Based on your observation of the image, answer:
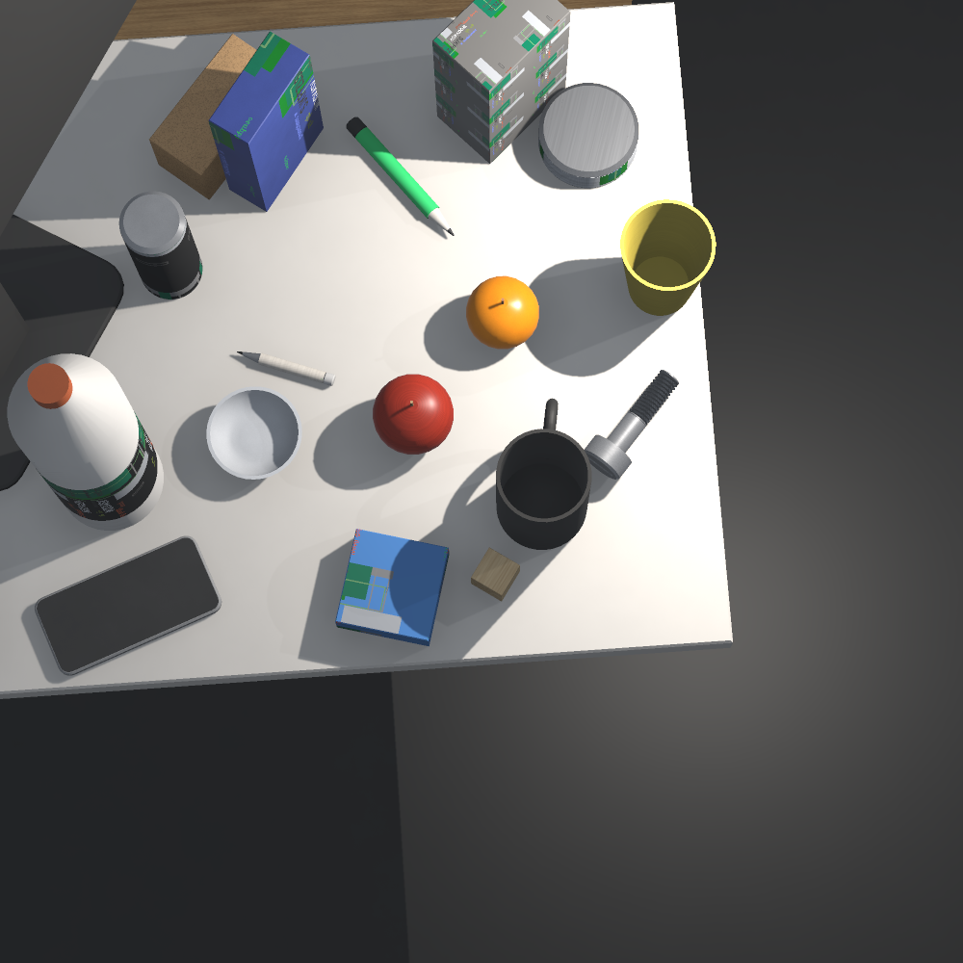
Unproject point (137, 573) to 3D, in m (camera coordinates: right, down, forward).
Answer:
(-0.284, 0.076, 2.156)

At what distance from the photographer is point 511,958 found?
2.947 meters

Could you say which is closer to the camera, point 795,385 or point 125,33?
point 125,33

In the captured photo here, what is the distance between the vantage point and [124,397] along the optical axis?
1.968 meters

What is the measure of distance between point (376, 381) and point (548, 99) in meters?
0.285

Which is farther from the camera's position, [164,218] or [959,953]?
[959,953]

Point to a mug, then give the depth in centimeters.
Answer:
(543, 485), 217.4 centimeters

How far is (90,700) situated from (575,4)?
96.4 centimetres

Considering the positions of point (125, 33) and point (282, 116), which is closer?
point (282, 116)

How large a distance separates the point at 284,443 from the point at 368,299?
0.471ft

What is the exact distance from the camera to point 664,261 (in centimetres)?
221.6

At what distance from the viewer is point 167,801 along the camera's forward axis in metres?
2.989

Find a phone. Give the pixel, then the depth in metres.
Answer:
(127,605), 2.150 metres

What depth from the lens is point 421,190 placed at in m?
2.223

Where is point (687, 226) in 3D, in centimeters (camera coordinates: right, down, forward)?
(16.9, -20.9, 214.6)

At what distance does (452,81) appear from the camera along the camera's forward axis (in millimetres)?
2131

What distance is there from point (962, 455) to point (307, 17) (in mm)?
918

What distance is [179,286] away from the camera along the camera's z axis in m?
2.183

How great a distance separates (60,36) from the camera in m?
2.016
